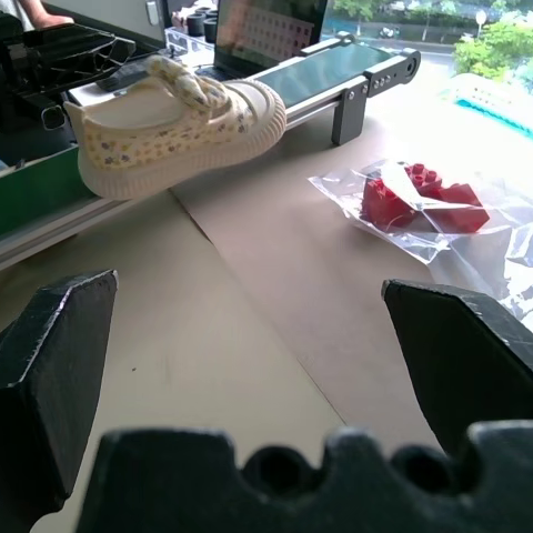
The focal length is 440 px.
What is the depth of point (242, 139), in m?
0.365
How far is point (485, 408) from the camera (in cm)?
6.7
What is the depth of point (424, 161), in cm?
45.4
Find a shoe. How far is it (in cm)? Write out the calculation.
Location: (179, 124)
Edge pixels: (153, 58), (195, 174)
Apparent span = √((195 - 153)² + (174 - 58)²) = 123 px
Physical span ≈ 9.1 cm
Depth = focal length × physical span / apparent span = 440 × 9.1 / 123 = 32.6 cm
